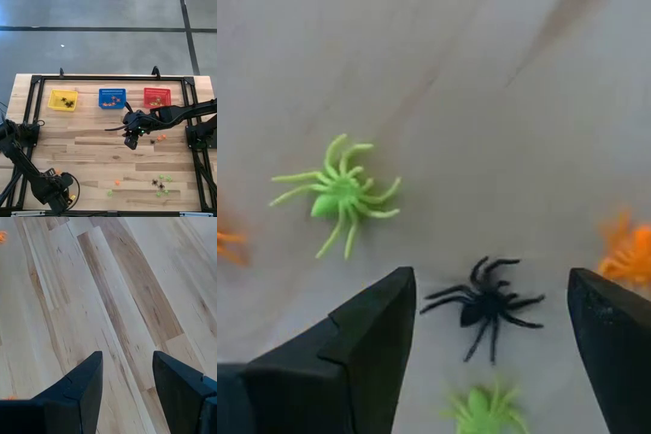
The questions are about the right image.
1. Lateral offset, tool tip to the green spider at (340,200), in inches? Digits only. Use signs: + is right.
-1.7
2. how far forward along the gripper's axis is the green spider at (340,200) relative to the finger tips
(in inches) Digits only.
0.3
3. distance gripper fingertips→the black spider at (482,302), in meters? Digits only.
0.010
